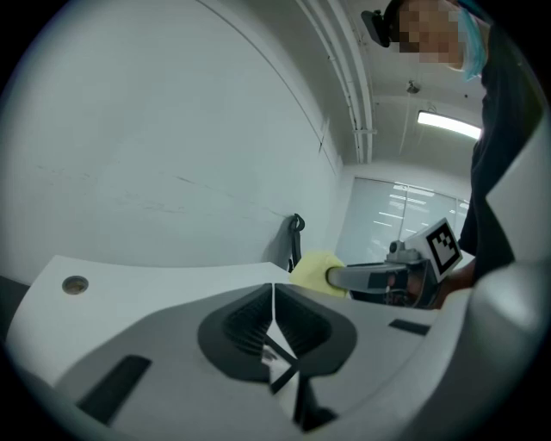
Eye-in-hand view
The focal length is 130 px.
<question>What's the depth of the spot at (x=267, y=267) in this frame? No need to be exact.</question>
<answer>65 centimeters</answer>
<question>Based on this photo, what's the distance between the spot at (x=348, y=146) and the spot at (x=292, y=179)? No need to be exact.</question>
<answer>225 centimeters</answer>
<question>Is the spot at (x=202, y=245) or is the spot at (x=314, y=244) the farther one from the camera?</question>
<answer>the spot at (x=314, y=244)</answer>
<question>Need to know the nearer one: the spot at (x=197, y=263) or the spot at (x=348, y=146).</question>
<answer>the spot at (x=197, y=263)</answer>
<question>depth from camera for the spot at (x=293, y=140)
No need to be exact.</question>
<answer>104 centimeters</answer>
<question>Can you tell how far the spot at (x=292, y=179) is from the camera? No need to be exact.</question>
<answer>116 centimeters</answer>
